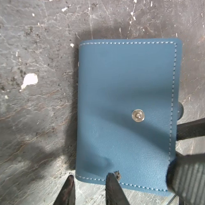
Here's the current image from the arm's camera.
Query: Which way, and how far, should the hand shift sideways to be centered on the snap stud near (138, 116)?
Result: For the snap stud near (138, 116): 35 millimeters to the right.
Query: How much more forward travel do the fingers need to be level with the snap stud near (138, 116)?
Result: The snap stud near (138, 116): 25 millimeters.
